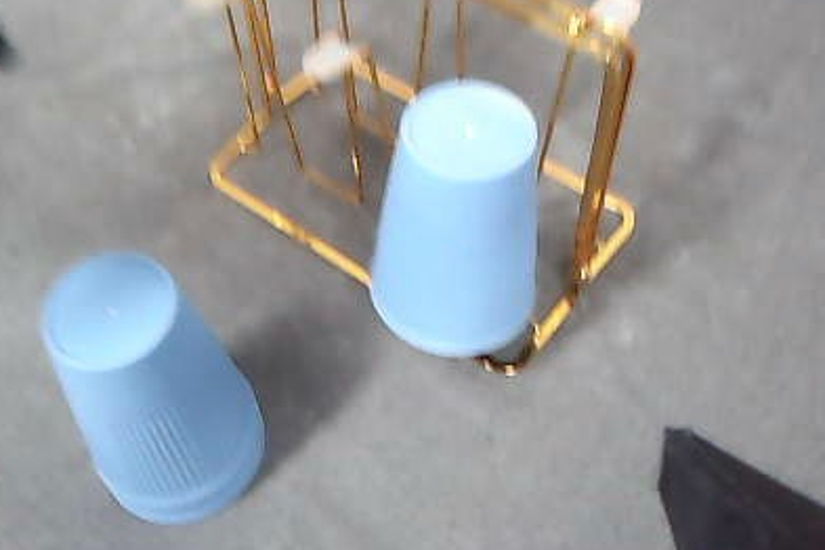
Prompt: What advance is still needed to bring the fingertips level with the cup at <162, 402>?
Options: 41.9 cm | 23.4 cm
Response: 23.4 cm

Prompt: can u tell if the cup at <162, 402> is left or right of gripper
Options: right | left
Response: left

